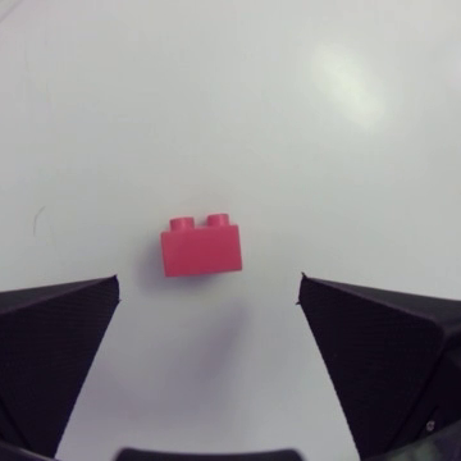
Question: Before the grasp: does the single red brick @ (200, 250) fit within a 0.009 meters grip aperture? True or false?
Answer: false

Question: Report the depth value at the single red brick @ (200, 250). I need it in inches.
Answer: 4.5 inches

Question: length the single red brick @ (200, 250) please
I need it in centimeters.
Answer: 3.1 centimeters

